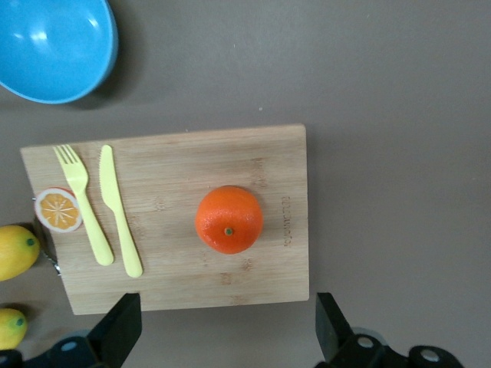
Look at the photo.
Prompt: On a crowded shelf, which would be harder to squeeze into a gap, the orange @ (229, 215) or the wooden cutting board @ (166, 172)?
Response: The wooden cutting board.

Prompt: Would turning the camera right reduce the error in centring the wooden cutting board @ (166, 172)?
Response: No.

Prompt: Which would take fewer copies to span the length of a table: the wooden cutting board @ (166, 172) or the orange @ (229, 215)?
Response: The wooden cutting board.

